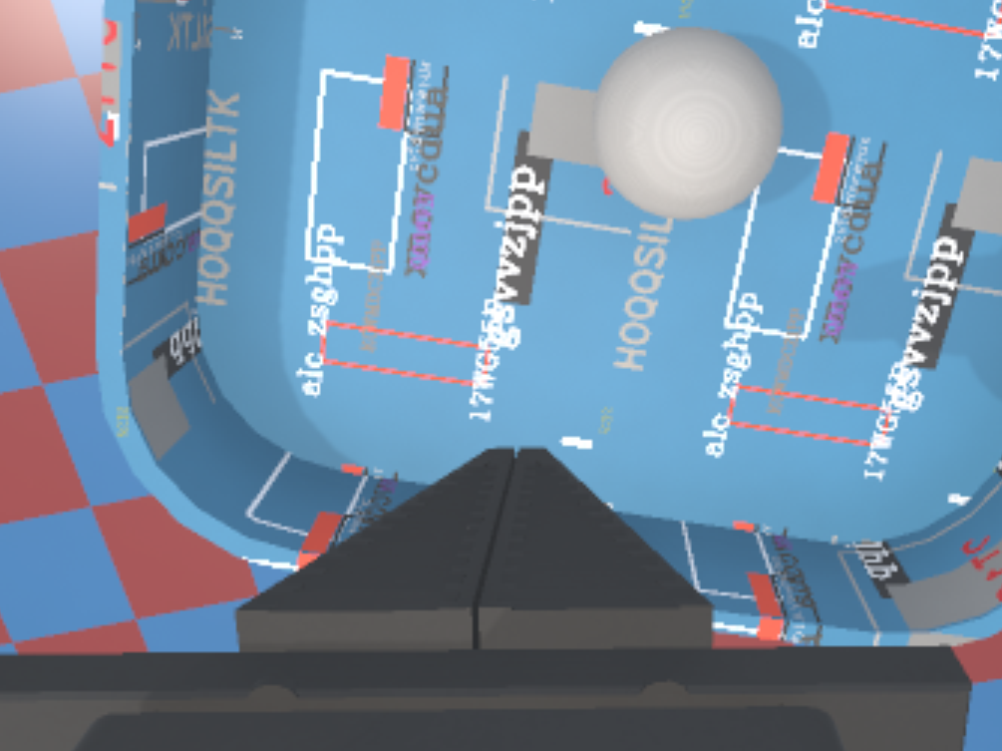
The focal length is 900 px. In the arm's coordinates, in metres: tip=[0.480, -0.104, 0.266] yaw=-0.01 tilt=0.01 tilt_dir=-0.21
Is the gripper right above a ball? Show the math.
Ball: at (686, 124)
Spot straight below the gripper: (550, 231)
Gap right in the image ~ 0.039 m
Gap up in the image ~ 0.042 m
Image right, in the arm's axes = (cos(yaw), sin(yaw)) = (cos(-0.01), sin(-0.01)) = (1.000, -0.010)
Image up, in the arm's axes = (-sin(yaw), cos(yaw)) = (0.010, 1.000)
Move = gap right * image right + gap up * image up = 0.039 * (1.000, -0.010) + 0.042 * (0.010, 1.000) = (0.039, 0.042) m
Goal = tip + move = (0.480, -0.104) + (0.039, 0.042) = (0.519, -0.062) m
Length of the move = sqrt(0.039**2 + 0.042**2) = 0.057 m
Lined up (within 0.02 m)? 0.057 >= 0.02, so no
